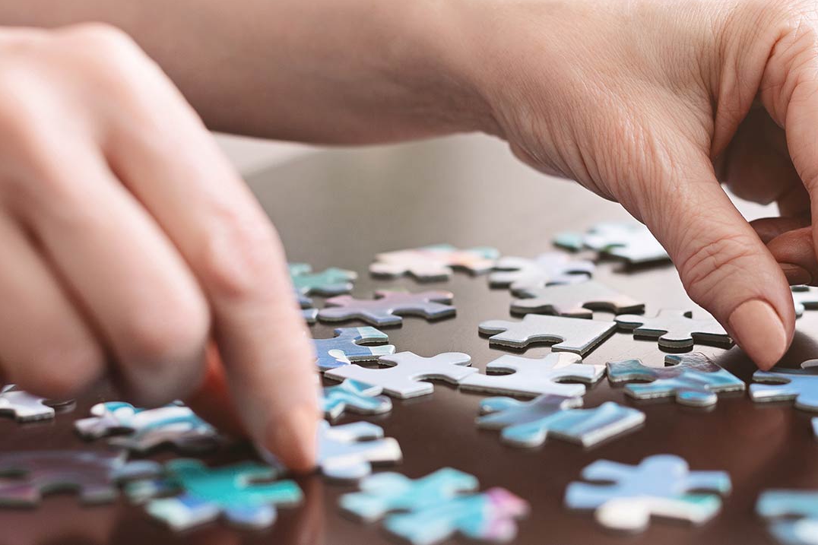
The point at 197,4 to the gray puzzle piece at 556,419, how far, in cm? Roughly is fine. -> roughly 18 cm
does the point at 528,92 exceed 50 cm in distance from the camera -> no
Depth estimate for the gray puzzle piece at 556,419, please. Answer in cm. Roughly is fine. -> roughly 27 cm
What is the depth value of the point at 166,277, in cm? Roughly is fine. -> roughly 23 cm
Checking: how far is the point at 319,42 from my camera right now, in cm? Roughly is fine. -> roughly 39 cm
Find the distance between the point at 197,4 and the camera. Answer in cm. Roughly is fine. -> roughly 40 cm
